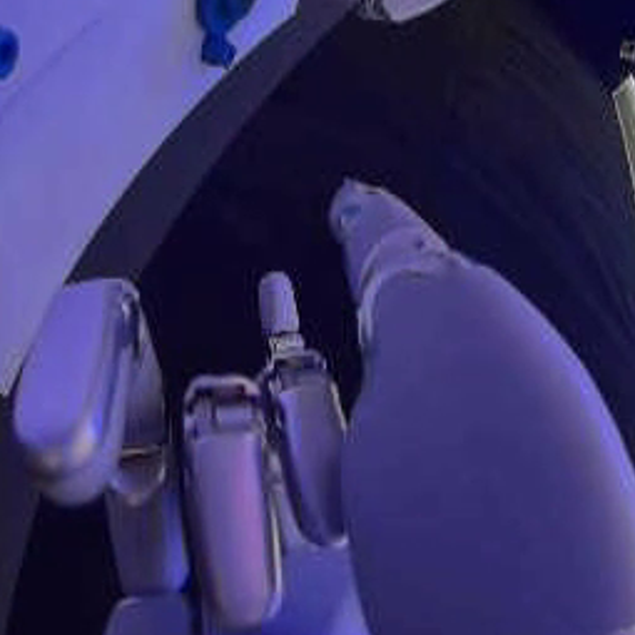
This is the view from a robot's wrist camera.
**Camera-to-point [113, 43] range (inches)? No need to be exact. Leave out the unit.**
6

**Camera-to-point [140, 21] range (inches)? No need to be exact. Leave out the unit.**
6

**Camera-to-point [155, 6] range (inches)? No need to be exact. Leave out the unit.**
6

